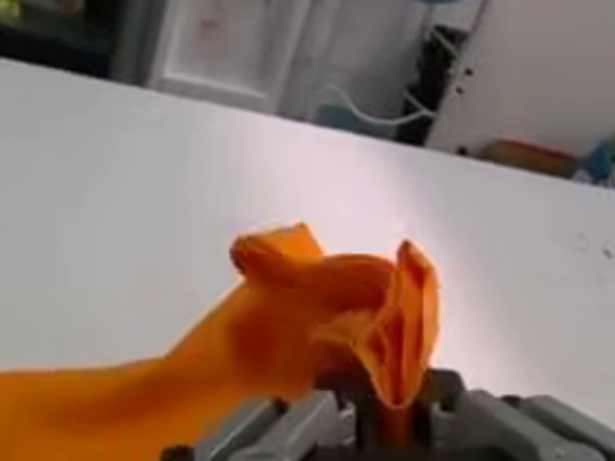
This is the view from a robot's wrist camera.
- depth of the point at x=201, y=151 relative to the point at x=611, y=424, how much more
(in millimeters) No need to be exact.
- 130 mm
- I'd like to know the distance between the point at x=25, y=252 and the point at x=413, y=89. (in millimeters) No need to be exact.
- 1728 mm
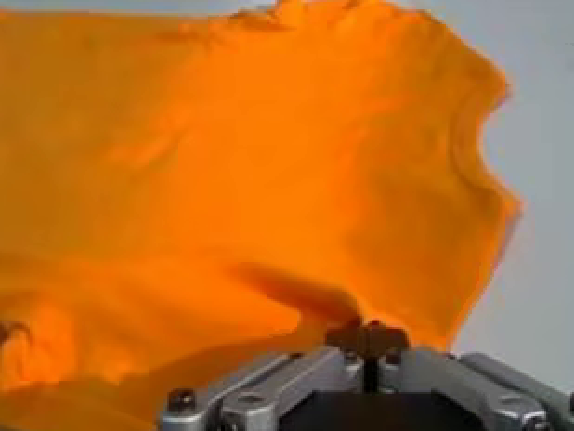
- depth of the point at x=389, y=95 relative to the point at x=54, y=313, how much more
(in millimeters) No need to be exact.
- 159 mm
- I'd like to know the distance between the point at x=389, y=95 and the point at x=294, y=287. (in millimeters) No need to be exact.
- 217 mm
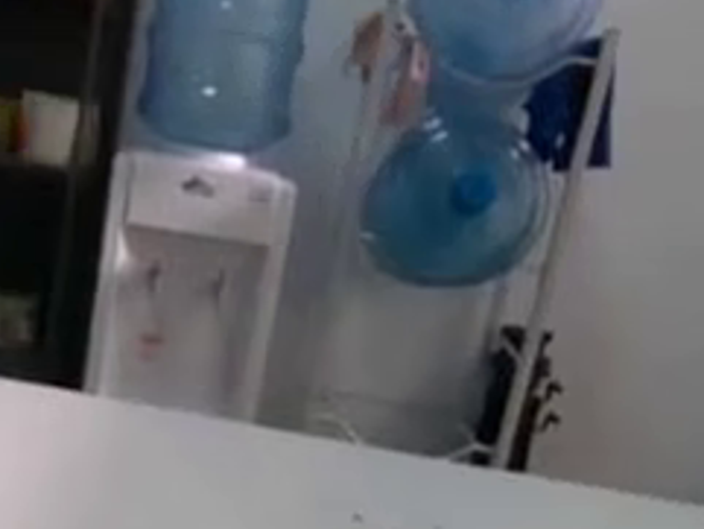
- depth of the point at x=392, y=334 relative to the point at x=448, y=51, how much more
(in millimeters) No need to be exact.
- 418 mm
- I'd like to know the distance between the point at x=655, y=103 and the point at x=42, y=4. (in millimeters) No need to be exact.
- 1153 mm
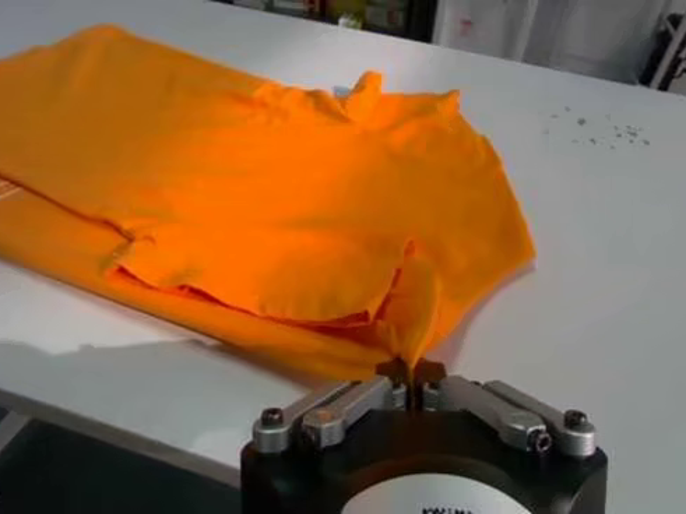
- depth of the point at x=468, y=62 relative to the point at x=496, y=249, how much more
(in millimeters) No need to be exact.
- 282 mm
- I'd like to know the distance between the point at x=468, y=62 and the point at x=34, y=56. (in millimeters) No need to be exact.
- 499 mm
